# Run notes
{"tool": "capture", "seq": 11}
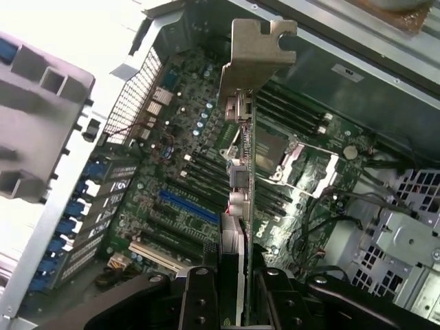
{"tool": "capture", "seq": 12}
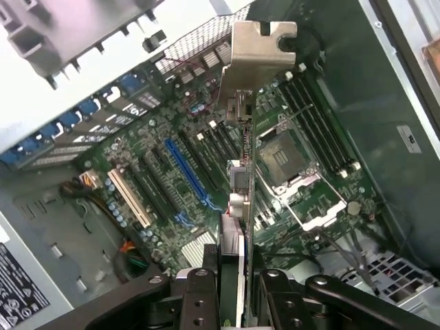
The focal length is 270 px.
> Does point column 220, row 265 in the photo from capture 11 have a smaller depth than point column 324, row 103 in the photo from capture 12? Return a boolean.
true
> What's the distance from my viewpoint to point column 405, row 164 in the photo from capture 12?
28 cm
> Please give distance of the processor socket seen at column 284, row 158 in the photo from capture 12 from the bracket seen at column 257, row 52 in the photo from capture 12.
27 cm
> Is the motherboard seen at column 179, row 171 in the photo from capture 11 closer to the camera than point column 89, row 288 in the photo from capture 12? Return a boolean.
false
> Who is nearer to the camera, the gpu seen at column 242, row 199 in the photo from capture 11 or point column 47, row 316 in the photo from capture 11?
the gpu seen at column 242, row 199 in the photo from capture 11
